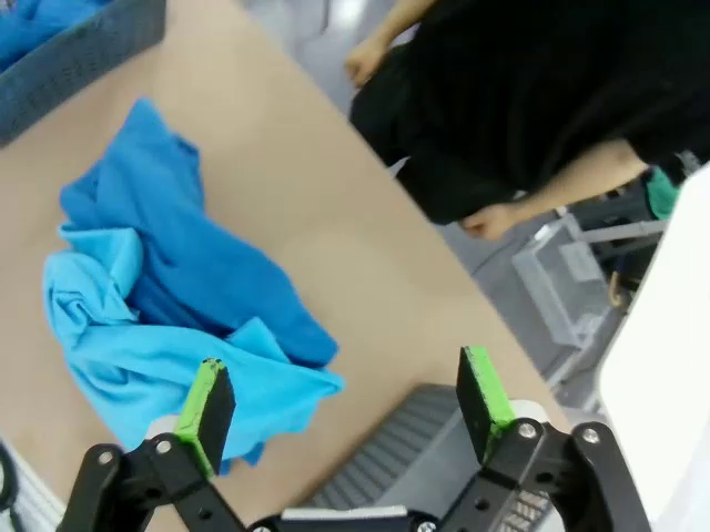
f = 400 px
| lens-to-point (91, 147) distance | 39.0cm |
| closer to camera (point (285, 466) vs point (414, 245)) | point (285, 466) |
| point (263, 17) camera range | 144.4cm |
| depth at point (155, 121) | 32.3cm |
